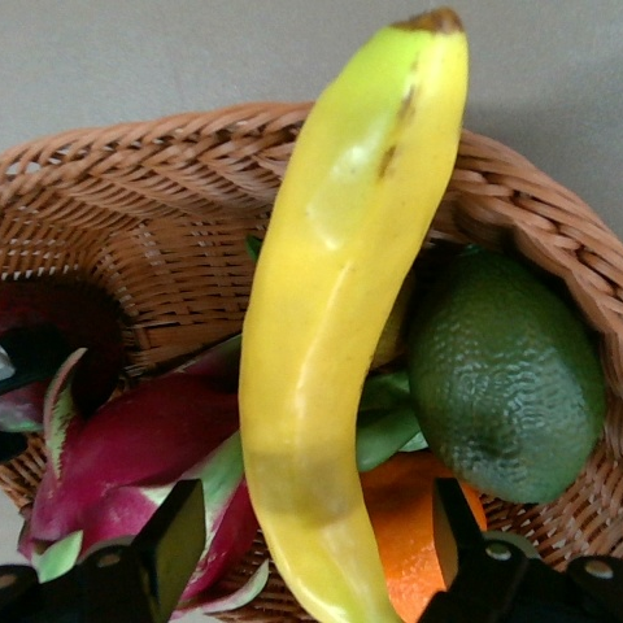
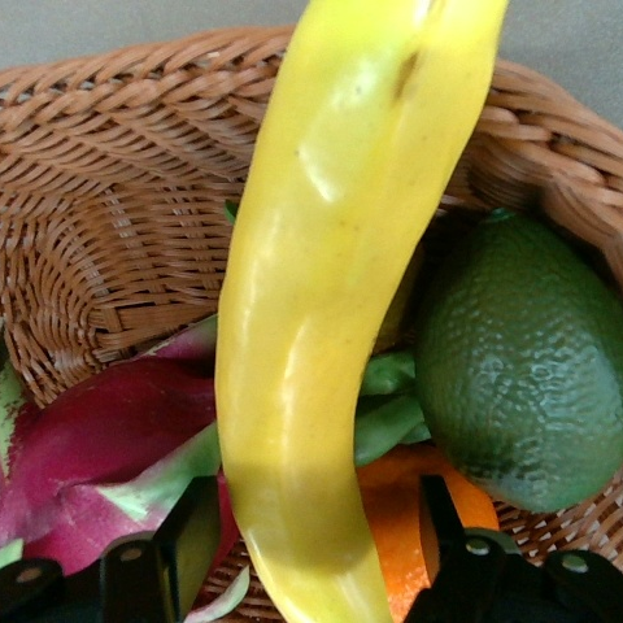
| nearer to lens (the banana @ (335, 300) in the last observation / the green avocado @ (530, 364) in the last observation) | The banana. |
